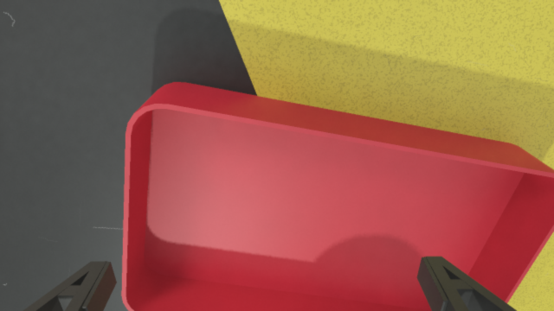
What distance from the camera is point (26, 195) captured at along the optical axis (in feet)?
0.814

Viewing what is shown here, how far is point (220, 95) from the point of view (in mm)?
206

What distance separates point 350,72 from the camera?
0.214m

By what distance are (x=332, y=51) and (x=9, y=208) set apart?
0.783ft

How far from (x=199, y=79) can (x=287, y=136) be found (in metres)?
0.063

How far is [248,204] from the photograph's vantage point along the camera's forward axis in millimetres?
249

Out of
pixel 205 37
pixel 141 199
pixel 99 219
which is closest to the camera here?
pixel 205 37

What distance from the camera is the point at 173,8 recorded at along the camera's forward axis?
0.199 m

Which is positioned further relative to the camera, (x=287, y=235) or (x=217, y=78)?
(x=287, y=235)

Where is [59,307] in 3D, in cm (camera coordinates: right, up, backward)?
(-5.7, -4.0, -9.7)

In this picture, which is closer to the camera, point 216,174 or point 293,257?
point 216,174

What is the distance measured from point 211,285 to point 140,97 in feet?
0.481

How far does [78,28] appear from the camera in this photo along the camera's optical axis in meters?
0.203

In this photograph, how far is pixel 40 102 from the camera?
0.723 feet

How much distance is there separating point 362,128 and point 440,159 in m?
0.069

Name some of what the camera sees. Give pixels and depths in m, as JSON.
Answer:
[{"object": "tray", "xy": [316, 206], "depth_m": 0.251}]

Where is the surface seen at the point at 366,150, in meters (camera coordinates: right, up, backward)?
(0.057, 0.003, -0.233)

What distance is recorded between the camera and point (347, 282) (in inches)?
11.08
